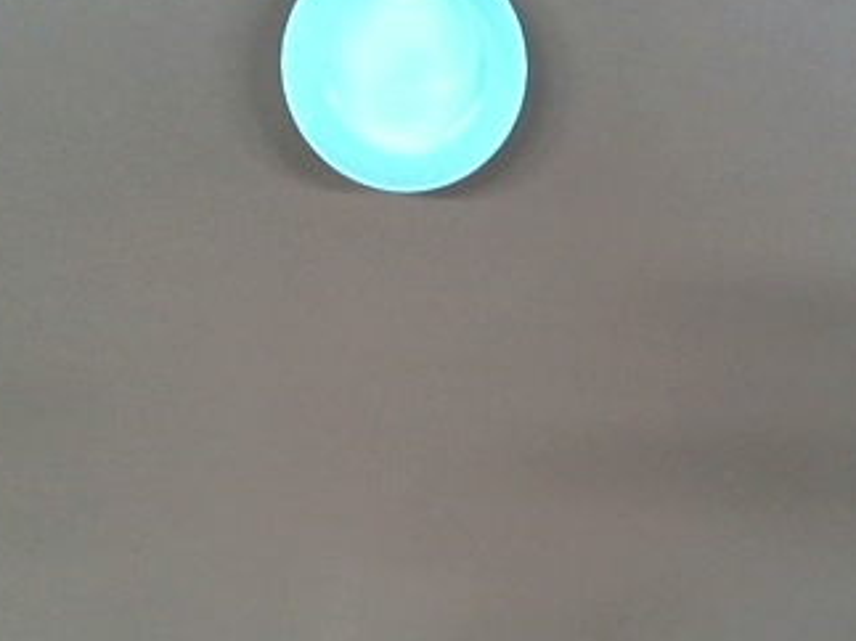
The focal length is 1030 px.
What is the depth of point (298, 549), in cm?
62.7
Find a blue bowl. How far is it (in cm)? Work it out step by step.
Position in the image: (404, 67)
Endpoints: (279, 67), (528, 67)
Apparent span = 528 - 279 = 249 px
Real span ≈ 12.2 cm
Depth = focal length × real span / apparent span = 1030 × 12.2 / 249 = 50.5 cm
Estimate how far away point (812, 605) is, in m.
0.65
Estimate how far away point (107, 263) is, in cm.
56.6
